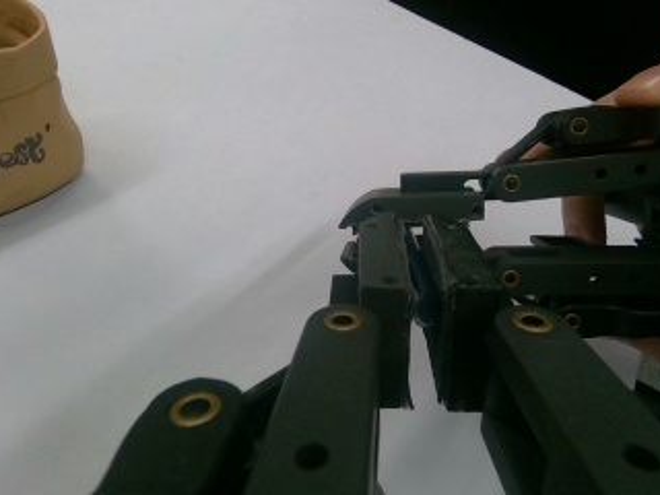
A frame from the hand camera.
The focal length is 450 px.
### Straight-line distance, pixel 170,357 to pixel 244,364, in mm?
roughly 30 mm

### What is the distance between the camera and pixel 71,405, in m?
It's roughly 0.174 m from the lens.

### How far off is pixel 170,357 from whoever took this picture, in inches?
I'd estimate 7.6 in.

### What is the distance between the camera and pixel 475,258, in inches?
Estimated at 3.4 in.

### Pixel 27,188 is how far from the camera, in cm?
Maybe 22.0 cm.

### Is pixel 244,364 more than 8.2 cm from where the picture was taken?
Yes.

